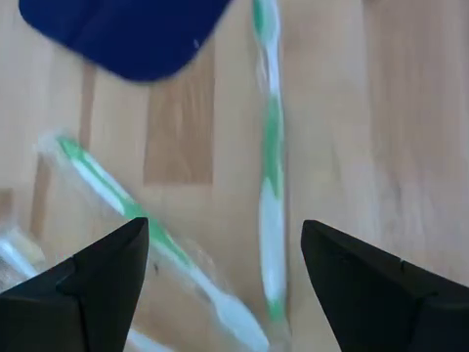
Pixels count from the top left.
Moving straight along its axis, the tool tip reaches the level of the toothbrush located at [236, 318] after 1.4 in.
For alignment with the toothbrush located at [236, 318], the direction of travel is right.
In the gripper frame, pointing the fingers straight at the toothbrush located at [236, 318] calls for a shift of 0.4 in right and 2.9 in down.
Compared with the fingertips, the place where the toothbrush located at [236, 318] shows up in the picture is lower.
